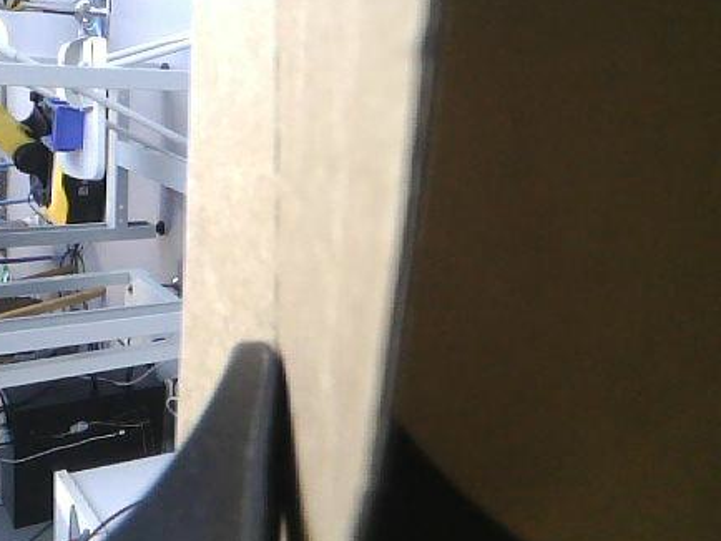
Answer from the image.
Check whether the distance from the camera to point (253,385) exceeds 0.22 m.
No.

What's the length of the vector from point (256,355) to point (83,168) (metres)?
Around 2.161 m.

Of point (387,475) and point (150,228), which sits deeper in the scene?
Point (150,228).

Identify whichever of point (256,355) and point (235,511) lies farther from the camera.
Point (256,355).

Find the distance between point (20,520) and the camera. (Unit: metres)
Around 2.570 m.

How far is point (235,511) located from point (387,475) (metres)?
Around 0.016 m.

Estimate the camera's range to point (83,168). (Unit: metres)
Around 2.129 m.

